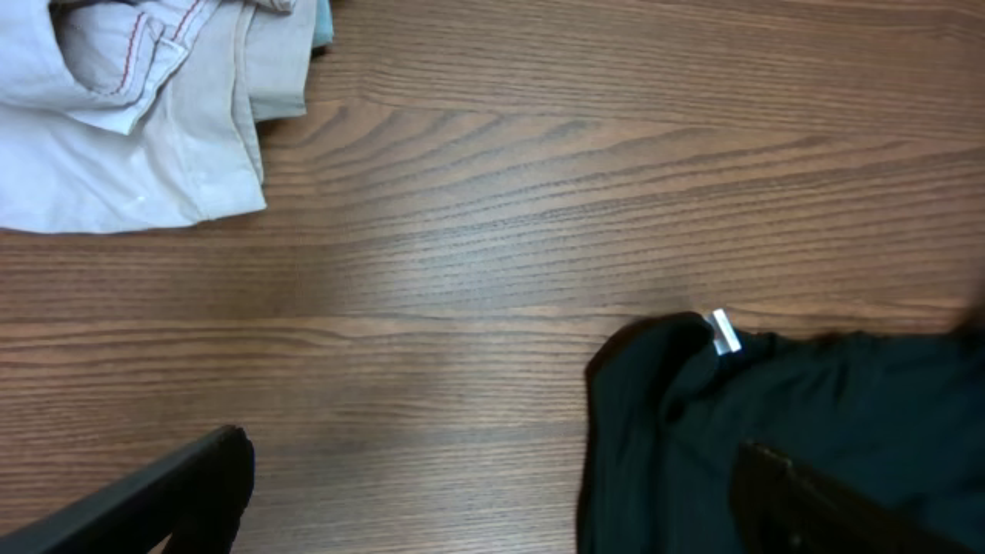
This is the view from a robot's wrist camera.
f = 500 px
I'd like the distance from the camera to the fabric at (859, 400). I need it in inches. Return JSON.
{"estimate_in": 14.0}

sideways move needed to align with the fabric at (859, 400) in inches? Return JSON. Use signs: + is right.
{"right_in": 10.3}

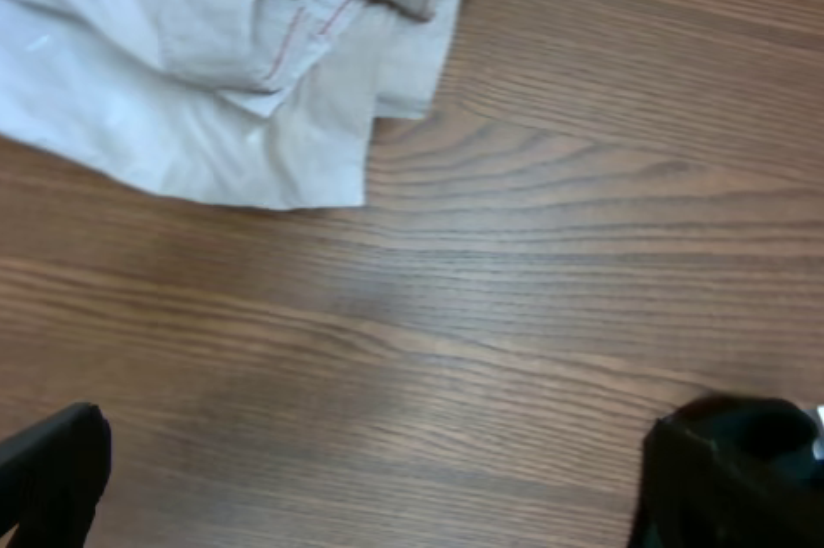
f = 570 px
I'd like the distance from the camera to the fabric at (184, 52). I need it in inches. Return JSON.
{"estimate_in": 8.4}

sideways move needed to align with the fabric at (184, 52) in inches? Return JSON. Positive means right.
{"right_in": -2.9}

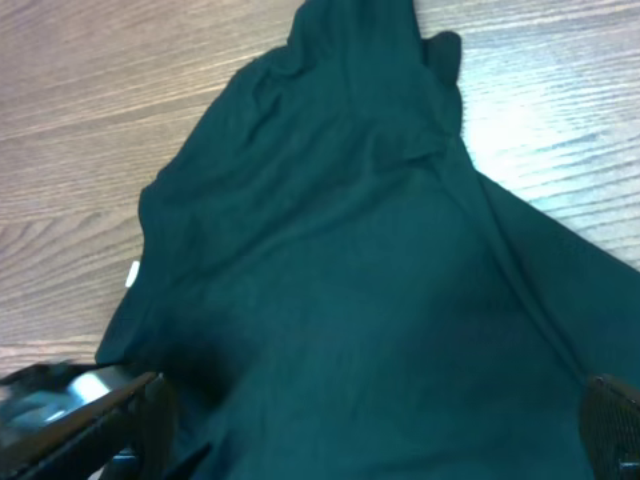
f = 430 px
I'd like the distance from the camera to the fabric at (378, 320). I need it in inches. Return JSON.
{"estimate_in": 14.0}

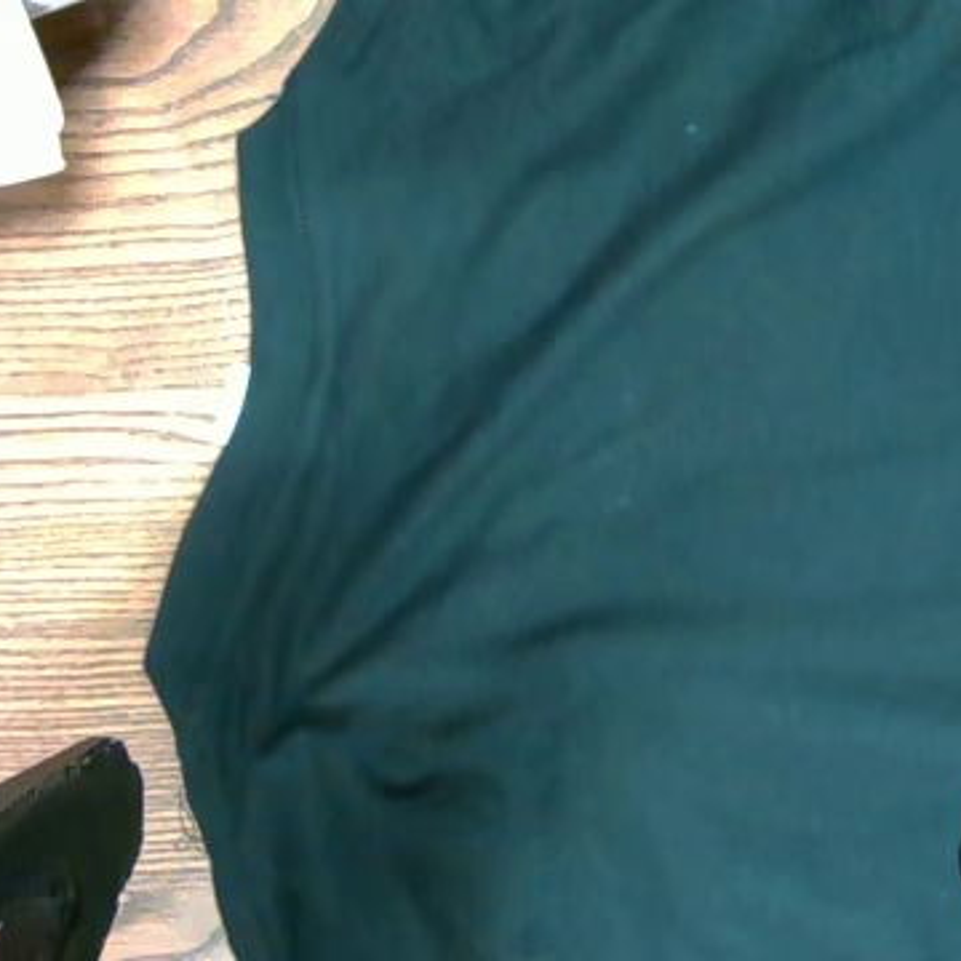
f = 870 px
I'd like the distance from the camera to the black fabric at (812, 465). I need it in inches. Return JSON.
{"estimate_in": 11.4}

